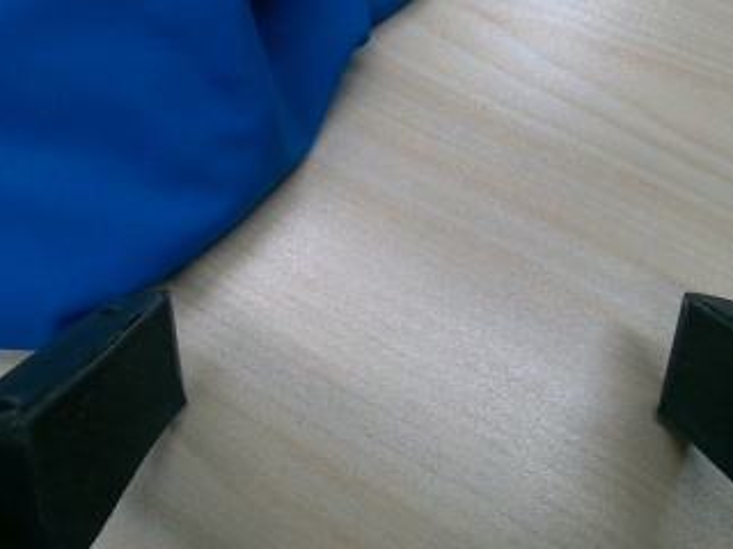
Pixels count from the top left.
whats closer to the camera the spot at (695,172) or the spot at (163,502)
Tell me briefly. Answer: The spot at (163,502), by the look of it.
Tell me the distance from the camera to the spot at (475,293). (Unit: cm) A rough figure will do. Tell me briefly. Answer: 11 cm from the camera.
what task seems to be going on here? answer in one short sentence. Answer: it looks like the gripper is about to handle a piece of fabric on a table.
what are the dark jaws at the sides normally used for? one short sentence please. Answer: they're used to grab and hold objects.
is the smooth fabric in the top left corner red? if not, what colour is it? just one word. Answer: blue
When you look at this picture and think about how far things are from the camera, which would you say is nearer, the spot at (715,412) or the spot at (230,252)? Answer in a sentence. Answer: The spot at (715,412) sits closer.
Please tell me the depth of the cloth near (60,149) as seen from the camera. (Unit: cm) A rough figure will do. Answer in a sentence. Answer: That's 10 cm.
